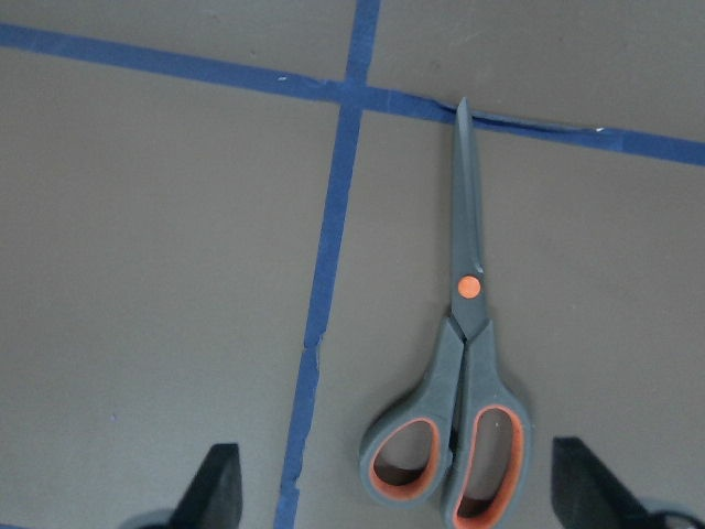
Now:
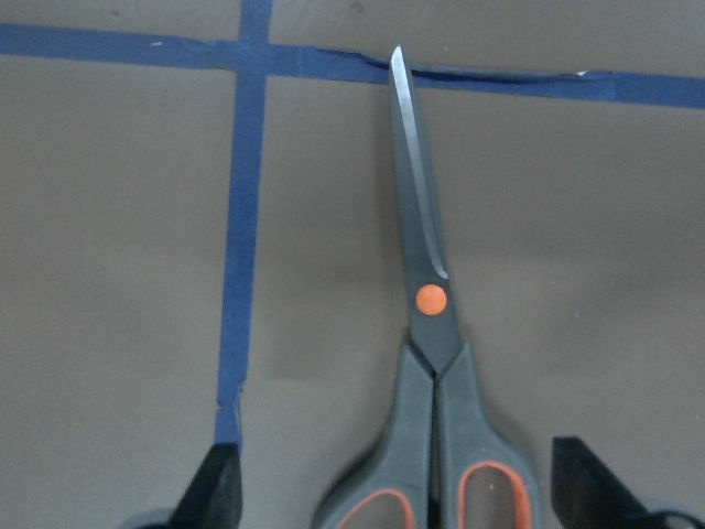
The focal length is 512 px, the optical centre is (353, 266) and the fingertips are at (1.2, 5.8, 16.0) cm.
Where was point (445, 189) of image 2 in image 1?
[488, 207]
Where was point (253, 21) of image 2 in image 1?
[356, 68]
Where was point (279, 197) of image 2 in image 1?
[363, 201]
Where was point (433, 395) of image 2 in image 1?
[463, 355]
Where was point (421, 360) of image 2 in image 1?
[456, 329]
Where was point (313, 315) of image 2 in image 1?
[379, 289]
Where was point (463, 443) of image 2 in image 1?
[480, 391]
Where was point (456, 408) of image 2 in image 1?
[478, 366]
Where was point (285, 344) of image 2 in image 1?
[357, 308]
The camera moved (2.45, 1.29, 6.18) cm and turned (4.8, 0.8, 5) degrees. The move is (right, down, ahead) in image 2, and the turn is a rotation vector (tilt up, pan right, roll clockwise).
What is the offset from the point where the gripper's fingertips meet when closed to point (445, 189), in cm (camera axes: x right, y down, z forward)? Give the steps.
Same point in image 1: (488, 207)
Lens distortion: small
With the camera's turn undone = (488, 207) rotated by (-4.8, -0.8, -5) degrees = (476, 239)
Shift in y = 239 − 189 = 50 px
Pixels from centre = 239 − 266 = -27 px
Depth = (focal length × move down − pixels from centre × move ahead) ÷ shift = (512 × 1.29 − (-27) × 6.18) ÷ 50 = (660.48 − (-166.86)) ÷ 50 = 827.34 ÷ 50 = 16.5 cm
Right of the camera = (x − centre x) × depth ÷ focal length = (445 − 353) × 16.5 ÷ 512 = 3.0 cm
Down from the camera = (y − centre y) × depth ÷ focal length = (189 − 266) × 16.5 ÷ 512 = -2.5 cm
Offset = (right, down, depth) − fingertips = (3.0, -2.5, 16.5) − (1.2, 5.8, 16.0) = (1.8, -8.3, 0.5) cm
Would the fingertips close on that exact spot? no
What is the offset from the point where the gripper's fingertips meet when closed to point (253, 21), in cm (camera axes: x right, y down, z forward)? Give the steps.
Same point in image 1: (356, 68)
Lens distortion: small
With the camera's turn undone = (356, 68) rotated by (-4.8, -0.8, -5) degrees = (334, 117)
Shift in y = 117 − 21 = 96 px
Pixels from centre = 117 − 266 = -149 px
Depth = (focal length × move down − pixels from centre × move ahead) ÷ shift = (512 × 1.29 − (-149) × 6.18) ÷ 96 = (660.48 − (-920.82)) ÷ 96 = 1581.3 ÷ 96 = 16.5 cm
Right of the camera = (x − centre x) × depth ÷ focal length = (253 − 353) × 16.5 ÷ 512 = -3.2 cm
Down from the camera = (y − centre y) × depth ÷ focal length = (21 − 266) × 16.5 ÷ 512 = -7.9 cm
Offset = (right, down, depth) − fingertips = (-3.2, -7.9, 16.5) − (1.2, 5.8, 16.0) = (-4.4, -13.7, 0.5) cm
Would the fingertips close on that exact spot? no
